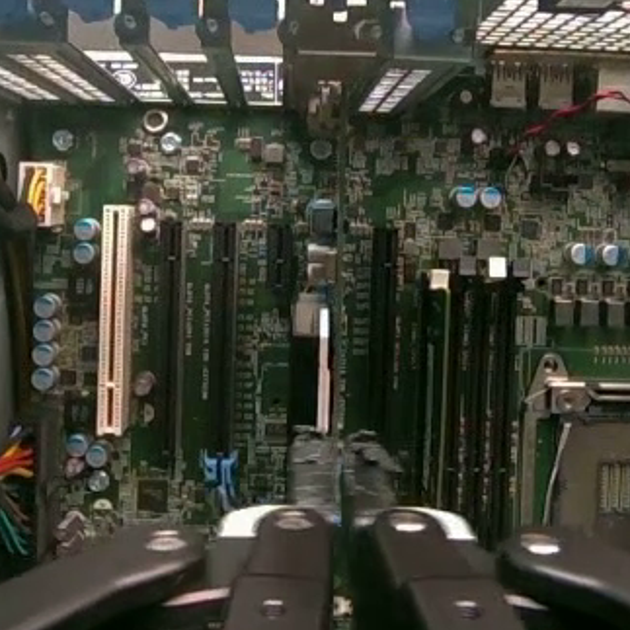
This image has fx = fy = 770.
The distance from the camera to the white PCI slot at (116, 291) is 28.6 centimetres.
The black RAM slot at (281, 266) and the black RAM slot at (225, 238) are 2.4 centimetres apart.
